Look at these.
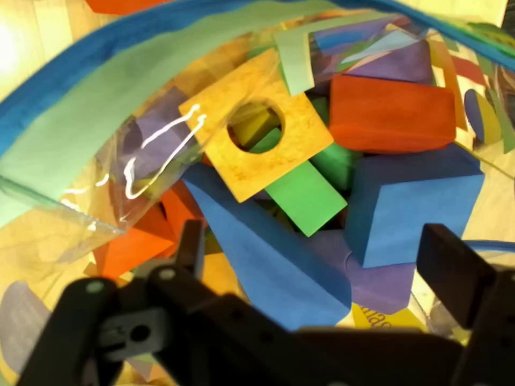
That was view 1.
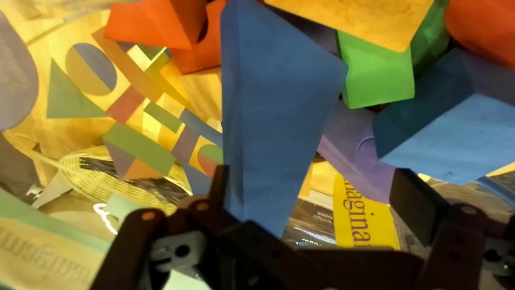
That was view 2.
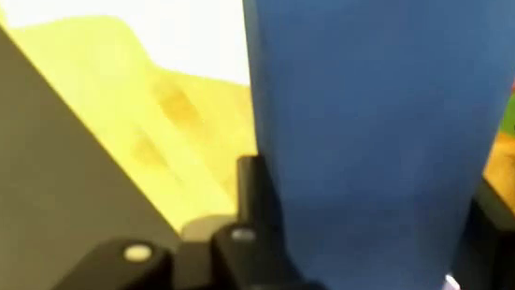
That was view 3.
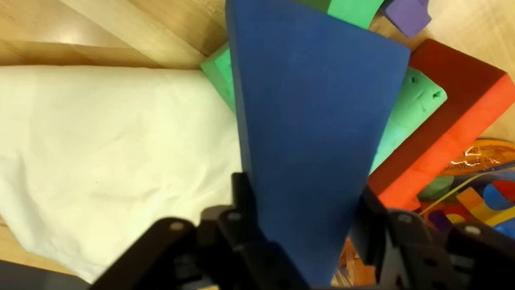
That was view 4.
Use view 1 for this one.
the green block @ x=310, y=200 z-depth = 11 inches
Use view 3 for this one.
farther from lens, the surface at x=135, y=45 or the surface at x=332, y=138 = The surface at x=135, y=45
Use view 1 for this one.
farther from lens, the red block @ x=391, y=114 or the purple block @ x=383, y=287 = The purple block
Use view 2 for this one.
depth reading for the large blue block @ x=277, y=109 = 6 inches
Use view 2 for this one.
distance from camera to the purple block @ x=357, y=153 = 9 inches
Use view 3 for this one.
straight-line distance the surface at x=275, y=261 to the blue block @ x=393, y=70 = 2 inches
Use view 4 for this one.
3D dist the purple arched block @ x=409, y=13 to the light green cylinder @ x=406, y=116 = 3 inches
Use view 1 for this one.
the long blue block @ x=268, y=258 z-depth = 11 inches
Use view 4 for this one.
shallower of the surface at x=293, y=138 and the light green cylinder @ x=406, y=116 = The surface at x=293, y=138
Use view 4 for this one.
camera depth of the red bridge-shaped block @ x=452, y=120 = 11 inches
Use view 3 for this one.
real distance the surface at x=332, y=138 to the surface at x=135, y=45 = 14 inches
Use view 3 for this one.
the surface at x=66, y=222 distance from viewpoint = 96 inches
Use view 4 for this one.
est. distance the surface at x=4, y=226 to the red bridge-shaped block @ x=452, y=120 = 16 inches
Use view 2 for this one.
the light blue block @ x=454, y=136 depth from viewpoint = 7 inches
